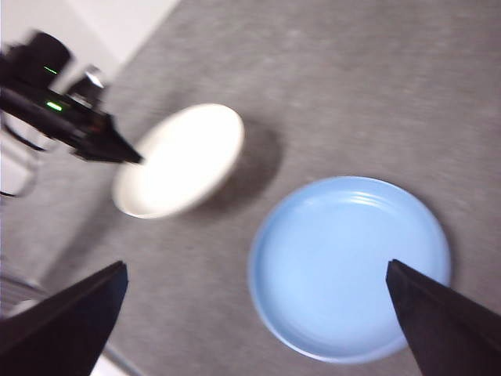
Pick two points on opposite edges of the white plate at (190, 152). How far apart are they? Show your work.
Actual span ≈ 18.9 cm
Edges: (129, 214), (232, 110)
Span in the image = sqrt((232 - 129)^2 + (214 - 110)^2) = 146 px
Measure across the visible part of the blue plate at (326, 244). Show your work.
Actual span ≈ 19.9 cm
Edges: (290, 346), (400, 189)
Span in the image = sqrt((400 - 290)^2 + (346 - 189)^2) = 192 px
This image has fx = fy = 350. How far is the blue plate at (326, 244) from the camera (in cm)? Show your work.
Depth = focal length * actual span / span in the image = 350 * 19.9 / 192 = 36.3 cm
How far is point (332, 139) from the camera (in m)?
0.481
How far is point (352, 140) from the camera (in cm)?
46.6
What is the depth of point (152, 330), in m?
0.439
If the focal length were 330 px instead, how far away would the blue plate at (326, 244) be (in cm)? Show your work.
Depth = focal length * actual span / span in the image = 330 * 19.9 / 192 = 34.2 cm
